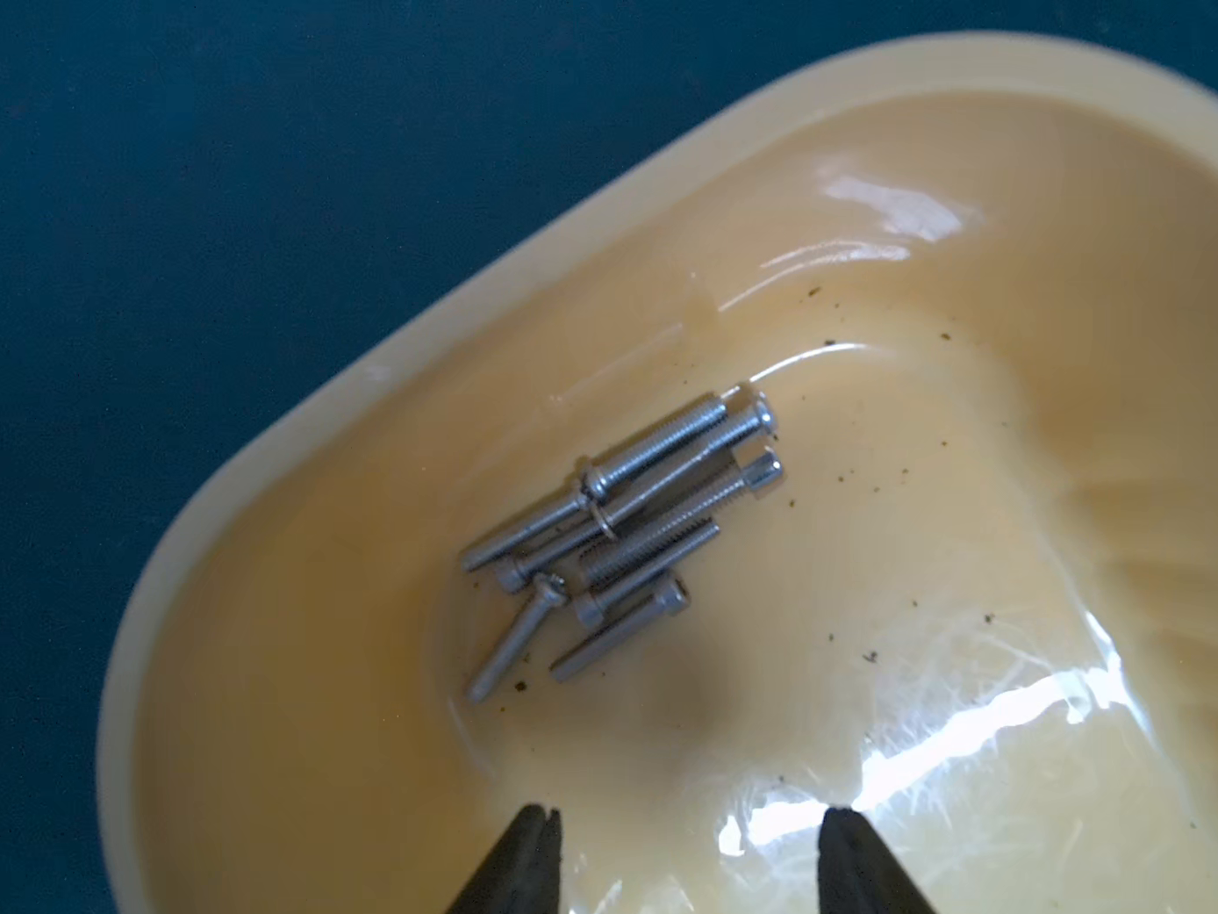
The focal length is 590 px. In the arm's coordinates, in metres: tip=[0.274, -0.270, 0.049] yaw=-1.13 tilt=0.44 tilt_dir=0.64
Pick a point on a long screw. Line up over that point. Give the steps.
Long screw: at (608, 561)
Where the gripper would land: (707, 750)
Offset right in the picture ≈ -0.021 m
Offset up in the picture ≈ 0.040 m
Picture right, in the arm's axes = (cos(yaw), sin(yaw)) = (cos(-1.13), sin(-1.13)) = (0.427, -0.904)
Picture up, in the arm's axes = (-sin(yaw), cos(yaw)) = (0.904, 0.427)
Move = offset right · picture right + offset up · picture up = -0.021 · (0.427, -0.904) + 0.040 · (0.904, 0.427) = (0.027, 0.036) m
New position = tip + move = (0.274, -0.270) + (0.027, 0.036) = (0.301, -0.234) m
Distance to move = √(0.027² + 0.036²) = 0.045 m
Lined up to begin with (within 0.02 m)? 0.045 ≥ 0.02, so no
